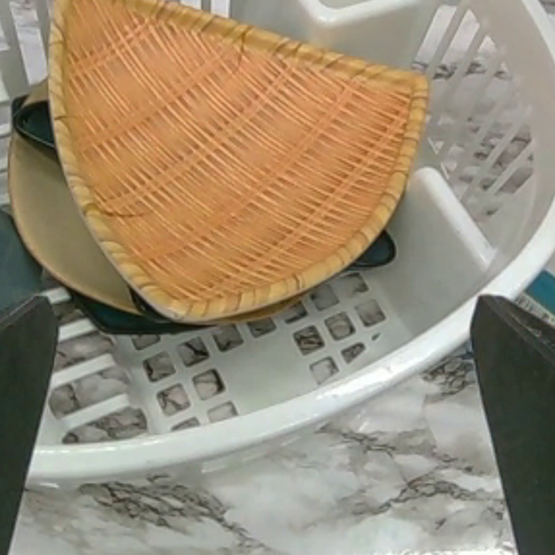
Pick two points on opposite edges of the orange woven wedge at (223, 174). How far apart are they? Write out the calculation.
True span: about 18.1 cm
Edges: (55, 123), (385, 223)
Apparent span = sqrt((385 - 55)^2 + (223 - 123)^2) = 345 px
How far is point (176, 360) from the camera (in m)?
0.443
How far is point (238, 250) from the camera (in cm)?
39.4
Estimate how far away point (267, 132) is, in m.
0.458
